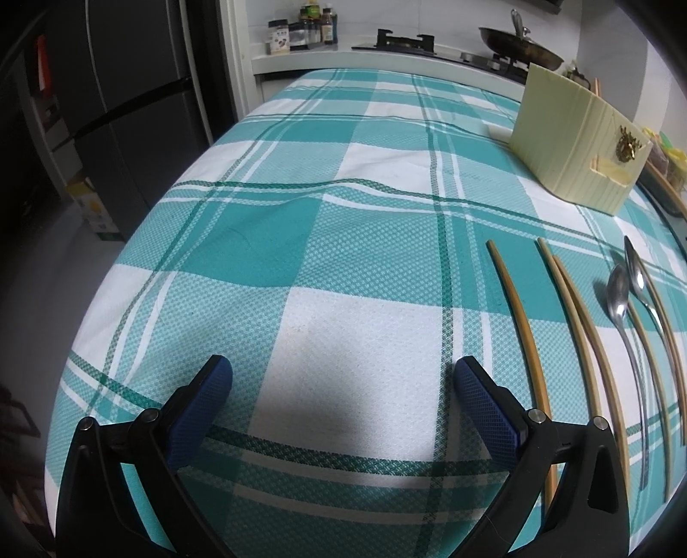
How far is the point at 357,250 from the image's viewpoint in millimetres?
150

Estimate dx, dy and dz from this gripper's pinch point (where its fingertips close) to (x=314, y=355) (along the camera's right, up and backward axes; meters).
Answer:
(-0.012, 0.003, 0.015)

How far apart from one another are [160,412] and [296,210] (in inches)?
5.60

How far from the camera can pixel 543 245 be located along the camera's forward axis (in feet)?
0.50

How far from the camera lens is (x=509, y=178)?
208 millimetres

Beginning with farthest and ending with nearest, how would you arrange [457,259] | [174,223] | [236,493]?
1. [174,223]
2. [457,259]
3. [236,493]

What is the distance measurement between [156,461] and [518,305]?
17.0cm

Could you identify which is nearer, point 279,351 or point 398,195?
point 279,351

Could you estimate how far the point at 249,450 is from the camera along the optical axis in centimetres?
9.0

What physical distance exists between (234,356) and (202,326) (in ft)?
0.08

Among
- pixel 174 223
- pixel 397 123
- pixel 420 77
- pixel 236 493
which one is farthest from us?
pixel 420 77

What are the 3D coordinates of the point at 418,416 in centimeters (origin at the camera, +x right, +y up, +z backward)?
(3.2, -5.5, -9.8)

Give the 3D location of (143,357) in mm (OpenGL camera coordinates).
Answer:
(-106, -39, -109)

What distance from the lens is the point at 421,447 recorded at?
0.09 meters

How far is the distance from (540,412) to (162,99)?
95.9 cm

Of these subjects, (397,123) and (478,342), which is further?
(397,123)

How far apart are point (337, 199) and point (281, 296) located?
0.08m

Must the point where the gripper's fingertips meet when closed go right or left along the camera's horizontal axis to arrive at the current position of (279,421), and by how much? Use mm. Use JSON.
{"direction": "left", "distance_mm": 26}

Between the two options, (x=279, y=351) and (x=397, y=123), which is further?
(x=397, y=123)

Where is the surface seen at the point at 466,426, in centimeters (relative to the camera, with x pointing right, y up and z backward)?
(5.4, -6.1, -9.4)

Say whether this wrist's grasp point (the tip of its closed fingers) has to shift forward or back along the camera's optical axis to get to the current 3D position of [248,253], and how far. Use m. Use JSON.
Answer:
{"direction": "forward", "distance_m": 0.020}

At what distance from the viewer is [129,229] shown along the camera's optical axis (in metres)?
1.06

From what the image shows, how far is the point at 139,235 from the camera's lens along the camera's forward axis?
0.545 feet

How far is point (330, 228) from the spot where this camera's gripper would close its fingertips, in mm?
76

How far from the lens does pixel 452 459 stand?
8.6 centimetres

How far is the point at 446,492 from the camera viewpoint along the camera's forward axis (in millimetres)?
77

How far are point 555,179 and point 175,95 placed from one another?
34.64 inches
